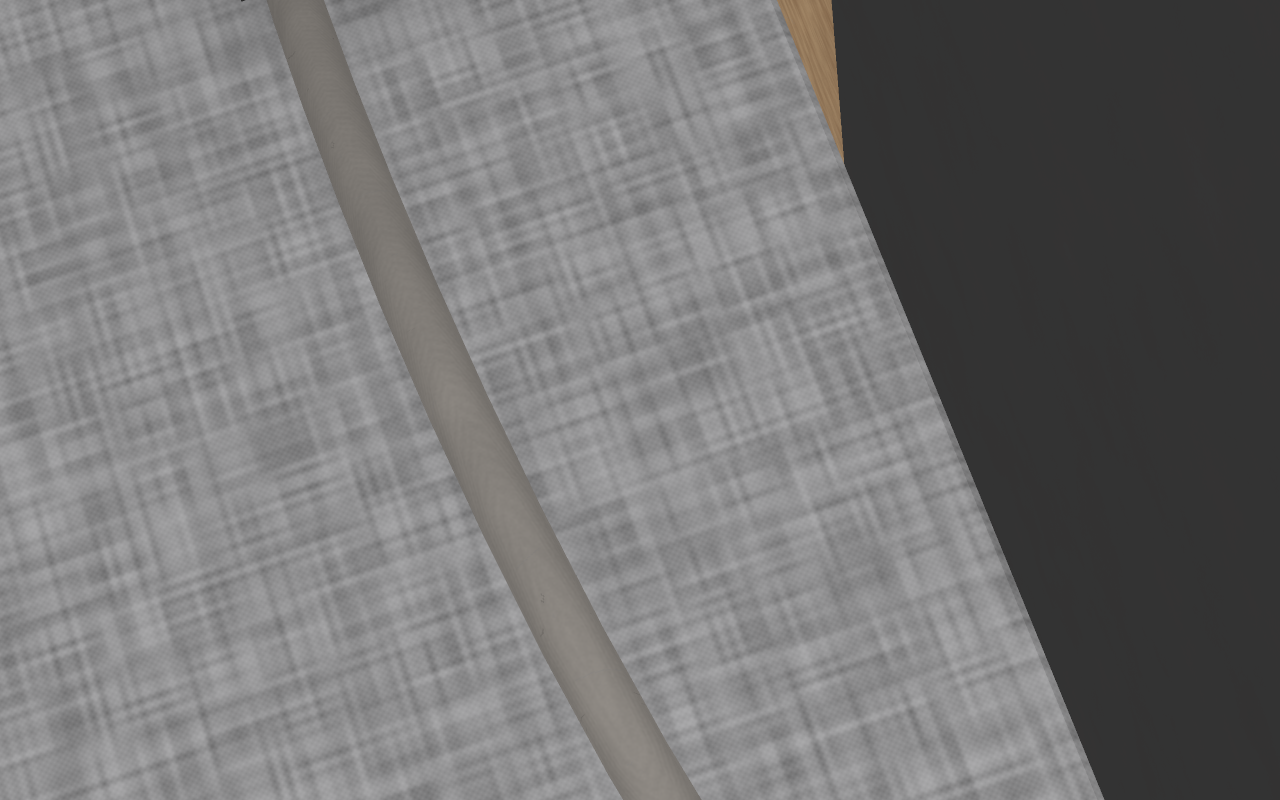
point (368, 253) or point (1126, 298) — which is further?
point (1126, 298)

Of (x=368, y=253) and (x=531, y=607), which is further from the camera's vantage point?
(x=368, y=253)

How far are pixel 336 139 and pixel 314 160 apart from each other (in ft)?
0.85

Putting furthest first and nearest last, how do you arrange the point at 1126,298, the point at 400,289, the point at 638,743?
the point at 1126,298
the point at 400,289
the point at 638,743

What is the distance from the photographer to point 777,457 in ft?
2.88

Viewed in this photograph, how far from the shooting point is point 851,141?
1498mm

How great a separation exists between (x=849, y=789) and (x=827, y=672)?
3.3 cm

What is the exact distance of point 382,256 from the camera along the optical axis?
64.5 cm

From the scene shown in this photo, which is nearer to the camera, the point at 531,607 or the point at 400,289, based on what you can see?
the point at 531,607

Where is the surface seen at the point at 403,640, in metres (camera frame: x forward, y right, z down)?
(0.865, -0.064, 0.065)

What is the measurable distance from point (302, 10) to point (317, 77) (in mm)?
26

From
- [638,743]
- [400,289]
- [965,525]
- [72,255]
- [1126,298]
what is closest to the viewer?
[638,743]

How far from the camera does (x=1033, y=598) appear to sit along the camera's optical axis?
1.42m

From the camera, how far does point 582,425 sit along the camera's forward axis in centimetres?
88.6

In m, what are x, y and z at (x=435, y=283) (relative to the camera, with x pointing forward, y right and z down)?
(0.644, -0.041, -0.023)

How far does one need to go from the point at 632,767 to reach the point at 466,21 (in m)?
0.40

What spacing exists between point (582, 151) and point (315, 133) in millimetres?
247

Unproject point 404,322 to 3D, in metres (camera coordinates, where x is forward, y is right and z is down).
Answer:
(0.634, -0.046, -0.015)

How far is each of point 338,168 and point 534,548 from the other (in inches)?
4.27

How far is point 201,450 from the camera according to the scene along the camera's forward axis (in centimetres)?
89.3

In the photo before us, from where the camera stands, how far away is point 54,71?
94.6 centimetres

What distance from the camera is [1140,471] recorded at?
1076mm

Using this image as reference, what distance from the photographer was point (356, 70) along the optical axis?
93.7 cm
